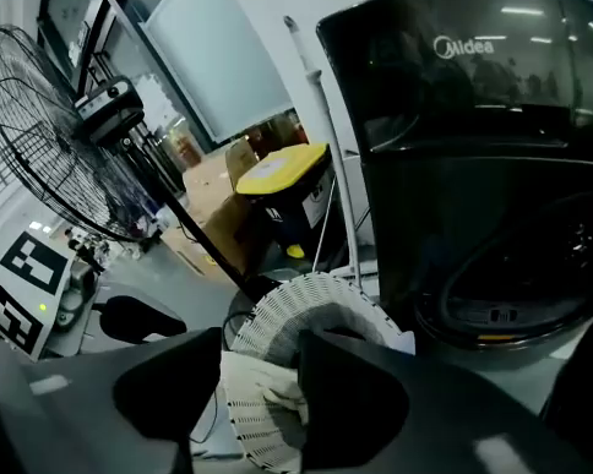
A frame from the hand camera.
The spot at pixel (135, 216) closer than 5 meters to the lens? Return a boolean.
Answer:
True
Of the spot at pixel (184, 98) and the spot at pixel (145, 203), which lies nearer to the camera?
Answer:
The spot at pixel (184, 98).
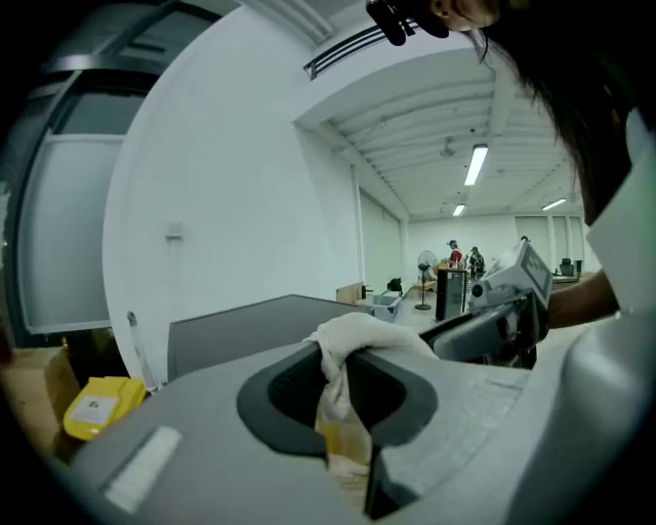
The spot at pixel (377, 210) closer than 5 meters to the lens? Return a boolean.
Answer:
True
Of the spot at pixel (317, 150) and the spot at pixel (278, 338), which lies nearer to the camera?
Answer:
The spot at pixel (278, 338).
